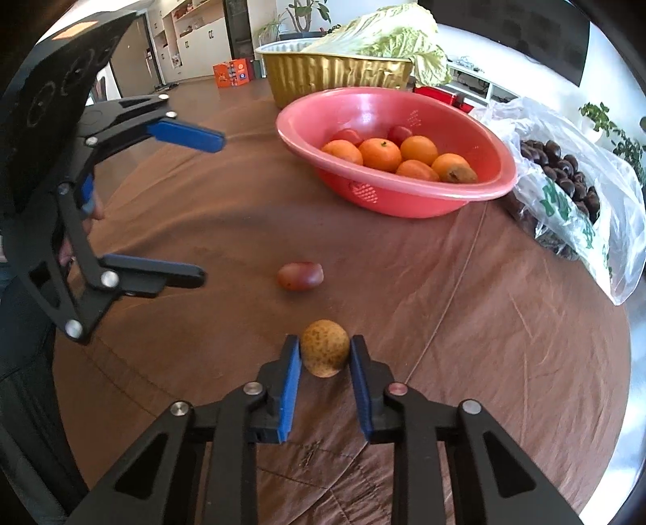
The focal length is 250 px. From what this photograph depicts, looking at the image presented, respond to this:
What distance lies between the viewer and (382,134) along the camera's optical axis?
0.754 ft

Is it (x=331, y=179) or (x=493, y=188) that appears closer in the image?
(x=493, y=188)

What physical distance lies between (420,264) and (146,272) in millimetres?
158

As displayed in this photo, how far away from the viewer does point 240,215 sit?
0.183m

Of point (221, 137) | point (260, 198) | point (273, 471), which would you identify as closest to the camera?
point (273, 471)

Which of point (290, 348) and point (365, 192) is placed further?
point (365, 192)

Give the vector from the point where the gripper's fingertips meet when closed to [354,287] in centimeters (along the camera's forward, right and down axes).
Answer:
(1.9, 1.7, -3.2)

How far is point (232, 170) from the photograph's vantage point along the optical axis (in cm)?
21.8

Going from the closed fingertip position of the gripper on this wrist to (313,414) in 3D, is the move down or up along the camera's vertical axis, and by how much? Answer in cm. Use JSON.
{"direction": "down", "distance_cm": 3.0}

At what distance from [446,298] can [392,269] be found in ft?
0.130

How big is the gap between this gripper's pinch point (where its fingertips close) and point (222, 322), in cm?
6.3

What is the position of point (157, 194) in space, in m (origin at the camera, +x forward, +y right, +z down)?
(0.213, -0.180, -0.093)

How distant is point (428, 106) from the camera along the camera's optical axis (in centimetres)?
19.8

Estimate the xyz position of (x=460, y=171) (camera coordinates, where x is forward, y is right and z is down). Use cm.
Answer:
(14.4, 9.7, -7.7)

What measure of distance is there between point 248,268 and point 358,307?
0.245ft

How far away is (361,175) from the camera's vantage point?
0.116 meters

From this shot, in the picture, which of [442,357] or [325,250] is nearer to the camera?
[442,357]

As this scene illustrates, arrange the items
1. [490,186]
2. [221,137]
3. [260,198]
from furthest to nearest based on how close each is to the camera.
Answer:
1. [260,198]
2. [221,137]
3. [490,186]

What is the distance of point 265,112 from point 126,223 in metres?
0.248

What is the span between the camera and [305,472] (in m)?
0.094

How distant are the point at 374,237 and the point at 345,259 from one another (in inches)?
1.11

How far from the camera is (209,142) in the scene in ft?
0.465

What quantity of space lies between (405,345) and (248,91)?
2.631 meters

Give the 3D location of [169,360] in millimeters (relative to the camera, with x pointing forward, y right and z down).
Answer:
(124, -94, 49)

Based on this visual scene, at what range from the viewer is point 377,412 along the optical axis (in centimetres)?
7.0

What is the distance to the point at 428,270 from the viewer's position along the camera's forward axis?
153 millimetres

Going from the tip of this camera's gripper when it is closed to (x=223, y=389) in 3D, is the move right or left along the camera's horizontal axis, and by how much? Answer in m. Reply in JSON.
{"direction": "left", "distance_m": 0.056}
